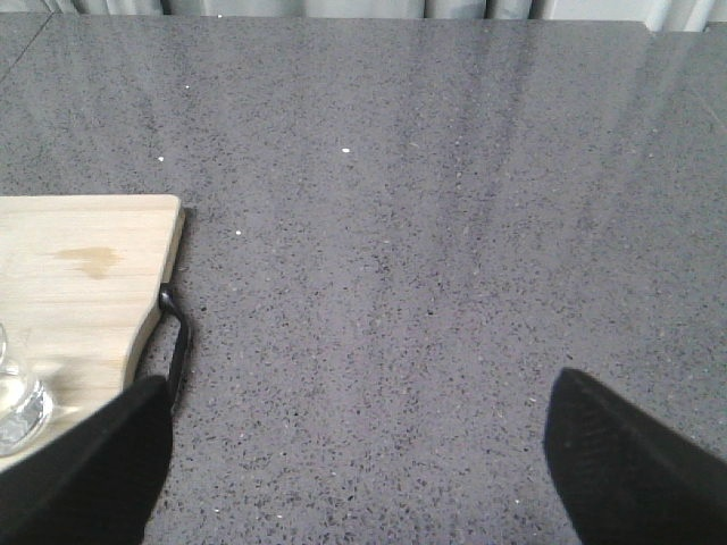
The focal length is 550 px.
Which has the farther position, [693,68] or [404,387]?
[693,68]

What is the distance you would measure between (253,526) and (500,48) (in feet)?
1.716

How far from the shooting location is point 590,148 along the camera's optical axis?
0.485 meters

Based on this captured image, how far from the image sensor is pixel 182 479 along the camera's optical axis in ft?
0.947

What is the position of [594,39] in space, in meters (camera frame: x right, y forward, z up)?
(0.249, 0.617, 0.243)

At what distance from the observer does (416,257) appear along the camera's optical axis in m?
0.396

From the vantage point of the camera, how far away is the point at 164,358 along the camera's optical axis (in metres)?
0.337

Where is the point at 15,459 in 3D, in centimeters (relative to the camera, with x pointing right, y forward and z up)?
(-17.4, 27.6, -9.8)

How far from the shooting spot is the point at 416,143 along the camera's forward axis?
1.591 feet

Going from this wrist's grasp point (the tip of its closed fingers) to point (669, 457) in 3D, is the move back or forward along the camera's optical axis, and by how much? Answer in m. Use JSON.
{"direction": "back", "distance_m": 0.038}

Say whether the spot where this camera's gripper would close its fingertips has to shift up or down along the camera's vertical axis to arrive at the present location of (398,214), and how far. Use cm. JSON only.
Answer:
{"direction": "up", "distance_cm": 6.8}

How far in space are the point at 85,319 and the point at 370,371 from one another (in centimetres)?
17.2

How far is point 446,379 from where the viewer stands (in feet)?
1.086

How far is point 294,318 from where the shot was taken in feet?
1.175

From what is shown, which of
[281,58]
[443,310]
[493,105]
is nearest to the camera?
[443,310]

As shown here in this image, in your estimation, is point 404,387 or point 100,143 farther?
point 100,143

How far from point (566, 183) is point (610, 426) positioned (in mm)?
395

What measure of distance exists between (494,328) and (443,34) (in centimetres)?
39.2

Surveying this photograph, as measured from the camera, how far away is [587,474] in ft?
0.322

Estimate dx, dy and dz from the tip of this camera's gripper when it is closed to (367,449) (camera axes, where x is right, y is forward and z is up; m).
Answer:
(-0.001, 0.184, -0.070)

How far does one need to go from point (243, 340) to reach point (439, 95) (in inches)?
12.50

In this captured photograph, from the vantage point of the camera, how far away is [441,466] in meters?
0.296

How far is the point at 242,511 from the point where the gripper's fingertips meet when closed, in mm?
197

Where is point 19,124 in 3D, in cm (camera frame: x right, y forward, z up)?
(-30.2, 48.8, 11.9)

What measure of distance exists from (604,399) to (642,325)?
29.7cm

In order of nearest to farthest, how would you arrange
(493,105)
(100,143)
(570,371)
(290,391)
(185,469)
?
(570,371) → (185,469) → (290,391) → (100,143) → (493,105)

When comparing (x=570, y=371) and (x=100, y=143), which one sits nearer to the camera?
(x=570, y=371)
